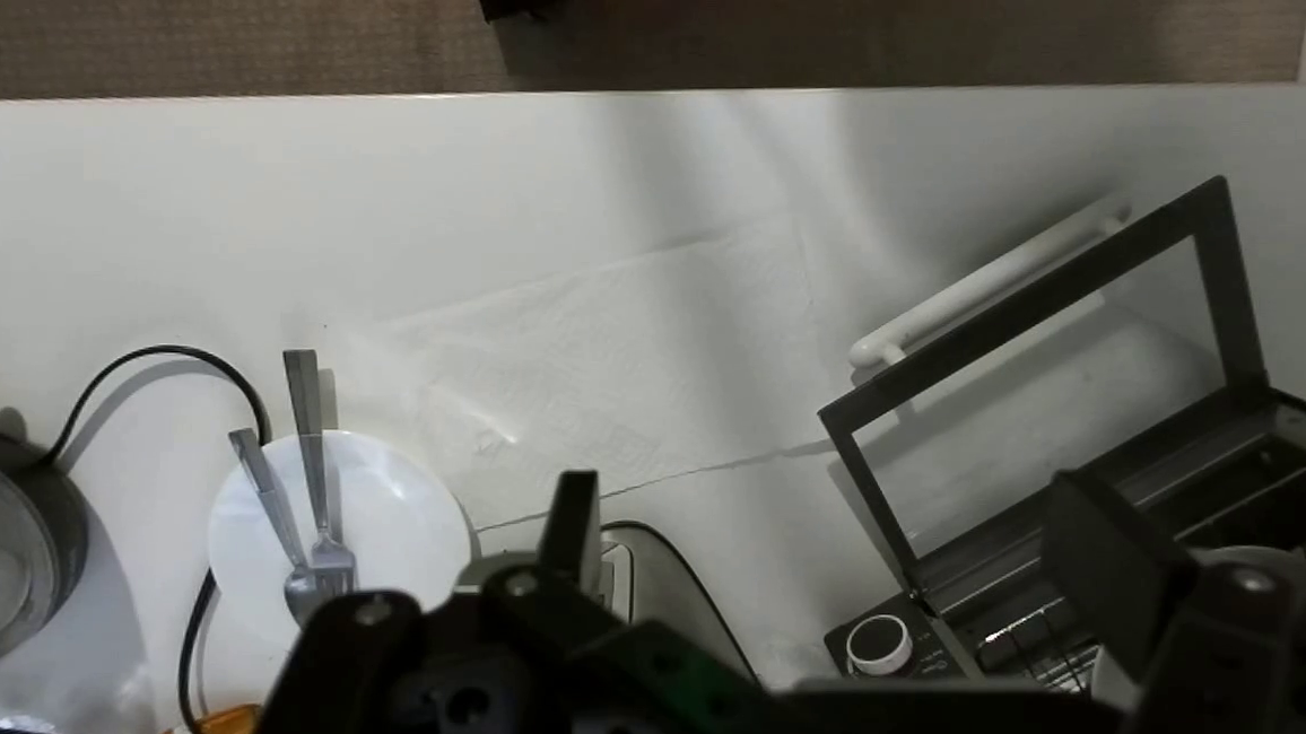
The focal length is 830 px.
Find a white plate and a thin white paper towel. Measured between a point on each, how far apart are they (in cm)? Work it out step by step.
White plate: at (403, 523), depth ~ 56.8 cm
Thin white paper towel: at (629, 370), depth ~ 55.1 cm
Gap in the image plane ~ 18.7 cm
Depth gap = 56.8 - 55.1 = 1.7 cm
Straight-line distance = sqrt(gap in the image plane**2 + depth gap**2) = sqrt(18.7**2 + 1.7**2) = 18.8 cm
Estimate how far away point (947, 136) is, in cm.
52.1
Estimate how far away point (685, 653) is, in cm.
9.5
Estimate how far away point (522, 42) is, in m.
1.12
